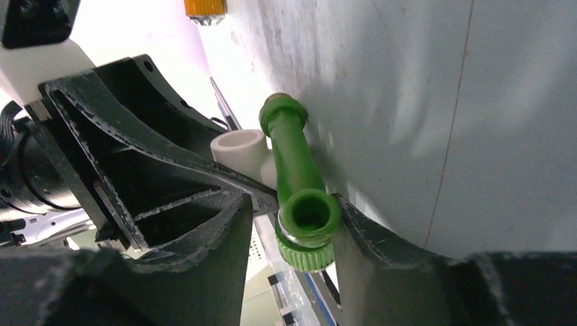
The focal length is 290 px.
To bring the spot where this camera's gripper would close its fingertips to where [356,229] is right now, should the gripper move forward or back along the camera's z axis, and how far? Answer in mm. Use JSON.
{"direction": "back", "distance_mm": 53}

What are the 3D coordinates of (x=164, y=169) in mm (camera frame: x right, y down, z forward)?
(-68, 3, 157)

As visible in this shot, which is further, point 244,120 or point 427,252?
point 244,120

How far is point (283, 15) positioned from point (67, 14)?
118mm

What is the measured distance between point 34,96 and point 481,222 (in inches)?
7.62

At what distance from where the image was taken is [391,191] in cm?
11.4

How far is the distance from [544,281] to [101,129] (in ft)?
0.517

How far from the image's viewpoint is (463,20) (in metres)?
0.063

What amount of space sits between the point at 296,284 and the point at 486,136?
43.4 cm

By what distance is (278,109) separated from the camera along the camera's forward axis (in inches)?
6.57

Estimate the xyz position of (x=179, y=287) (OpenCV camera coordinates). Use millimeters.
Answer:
(-21, 23, 54)

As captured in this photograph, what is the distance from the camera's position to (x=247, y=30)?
242 millimetres

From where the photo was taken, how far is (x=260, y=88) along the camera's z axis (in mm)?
269

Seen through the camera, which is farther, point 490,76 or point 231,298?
point 231,298

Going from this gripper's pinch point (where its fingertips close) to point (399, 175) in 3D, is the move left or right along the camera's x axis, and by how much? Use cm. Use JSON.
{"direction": "right", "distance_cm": 4.0}

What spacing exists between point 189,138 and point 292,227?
0.372 ft

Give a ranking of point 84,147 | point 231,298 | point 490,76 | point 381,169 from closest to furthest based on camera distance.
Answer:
point 490,76, point 231,298, point 381,169, point 84,147

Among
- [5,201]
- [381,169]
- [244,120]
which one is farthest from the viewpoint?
[244,120]

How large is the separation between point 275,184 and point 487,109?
11.9 cm

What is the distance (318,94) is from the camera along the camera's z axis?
0.149 meters

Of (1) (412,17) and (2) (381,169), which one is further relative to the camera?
(2) (381,169)

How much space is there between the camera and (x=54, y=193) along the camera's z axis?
169mm

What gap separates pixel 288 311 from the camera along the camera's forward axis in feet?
2.541

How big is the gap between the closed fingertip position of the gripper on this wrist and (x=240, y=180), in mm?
31

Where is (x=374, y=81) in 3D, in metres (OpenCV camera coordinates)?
(0.029, -0.029, 0.101)

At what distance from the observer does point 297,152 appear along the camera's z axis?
0.142m

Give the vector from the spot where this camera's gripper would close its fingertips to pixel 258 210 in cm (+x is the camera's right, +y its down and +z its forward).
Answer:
(-1.8, 1.0, 2.1)
